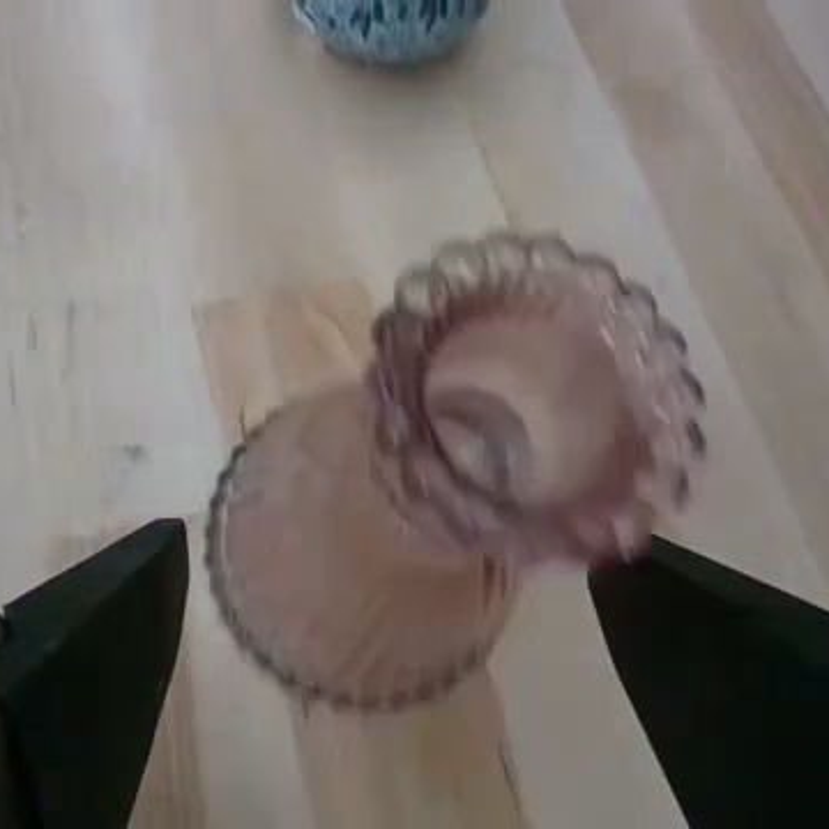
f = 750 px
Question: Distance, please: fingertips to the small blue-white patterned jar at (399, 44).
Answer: The gap between the jaw tips and the small blue-white patterned jar at (399, 44) is about 14.7 cm.

